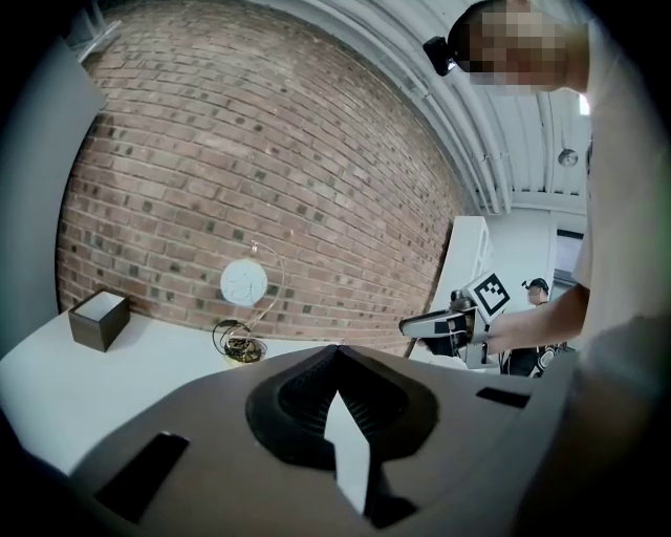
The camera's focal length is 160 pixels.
Looking through the camera, the surface at [459, 282] is about 108.9 cm away.
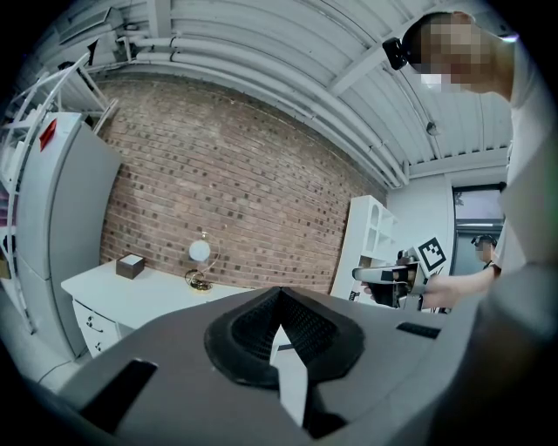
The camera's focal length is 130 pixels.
Looking through the camera, the surface at [368, 197] is about 129.7 cm away.
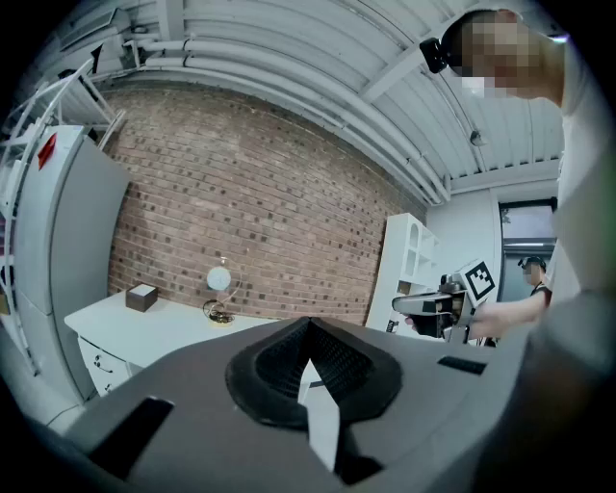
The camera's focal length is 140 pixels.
Looking through the camera, the surface at [265, 163] is about 99.2 cm away.
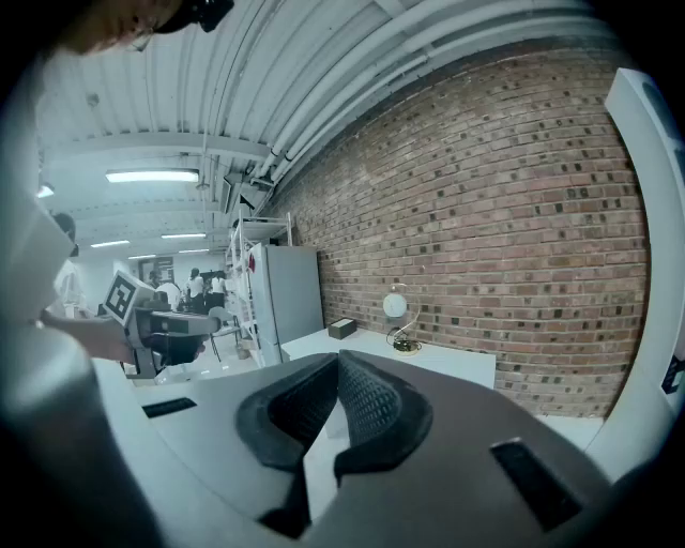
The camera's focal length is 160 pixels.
Looking through the camera, the surface at [343, 323] is about 118.2 cm away.
